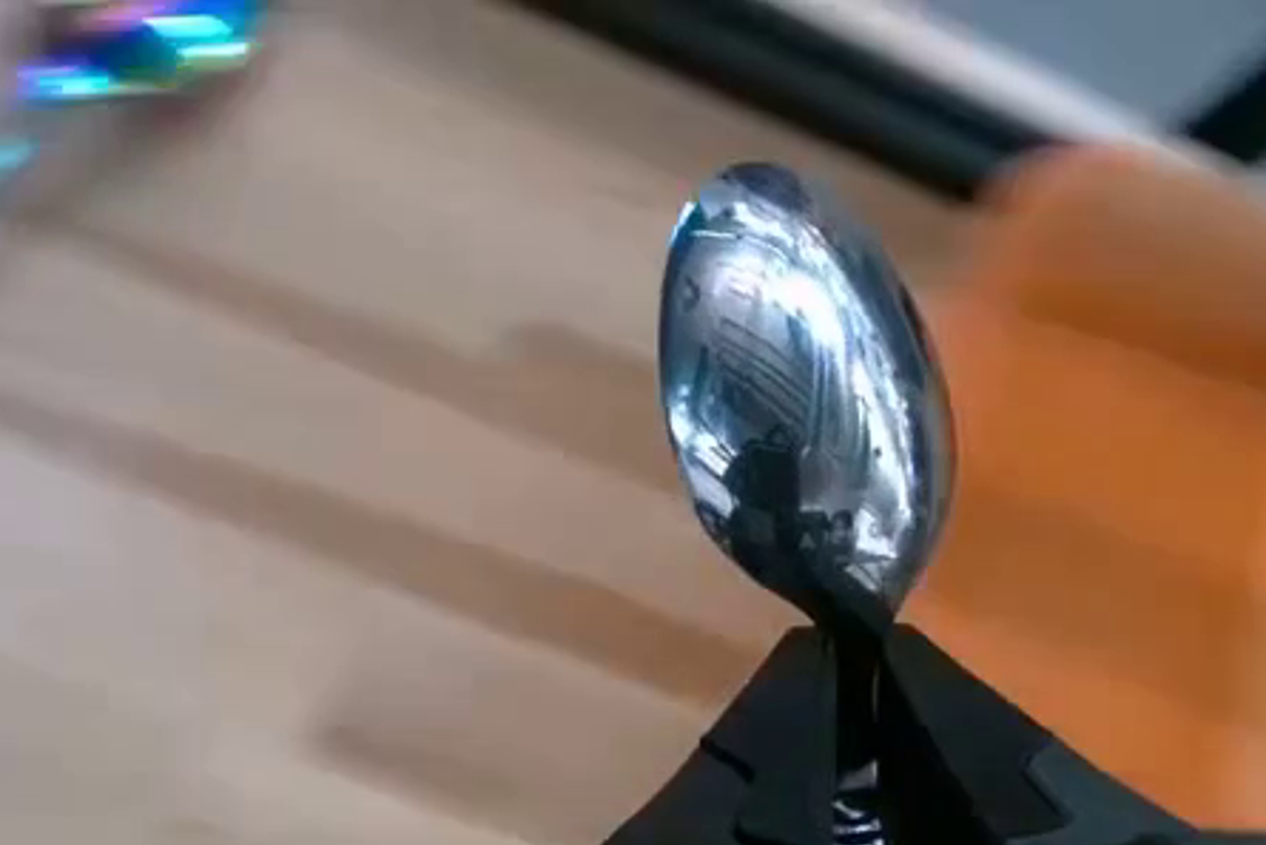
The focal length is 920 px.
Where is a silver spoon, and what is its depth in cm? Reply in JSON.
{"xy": [806, 394], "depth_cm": 8.9}
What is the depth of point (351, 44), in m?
0.219
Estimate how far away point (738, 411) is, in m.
0.091
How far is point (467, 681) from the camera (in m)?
0.216
